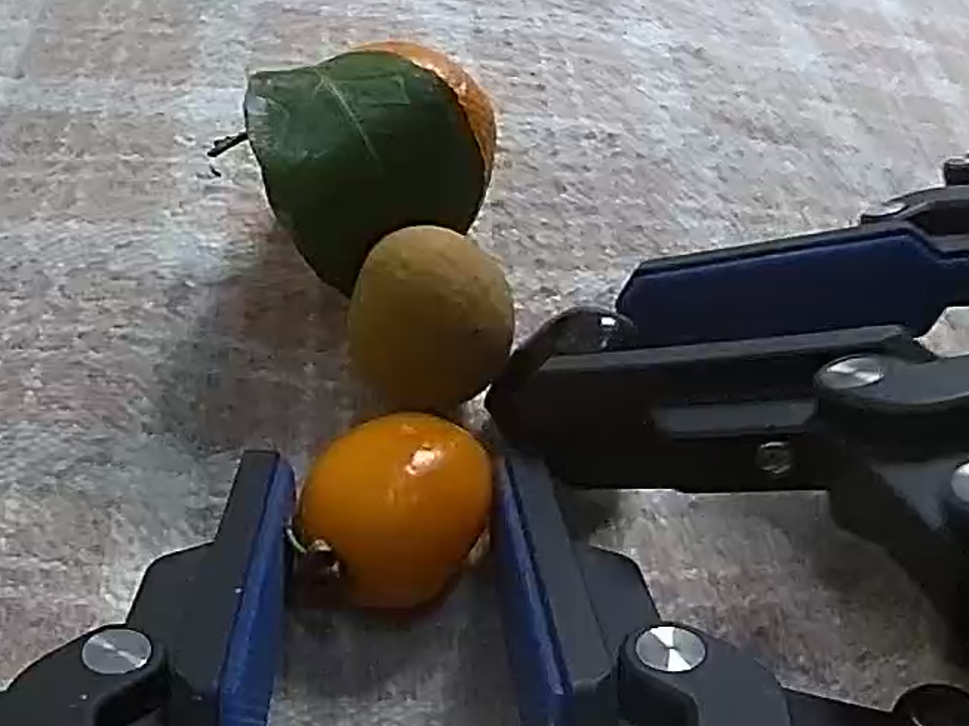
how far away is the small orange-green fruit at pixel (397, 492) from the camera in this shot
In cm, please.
10.9

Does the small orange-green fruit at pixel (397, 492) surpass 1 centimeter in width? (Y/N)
Y

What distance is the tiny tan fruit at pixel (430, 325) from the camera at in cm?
12.5

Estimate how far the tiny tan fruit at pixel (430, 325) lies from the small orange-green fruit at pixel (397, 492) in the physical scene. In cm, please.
2.6

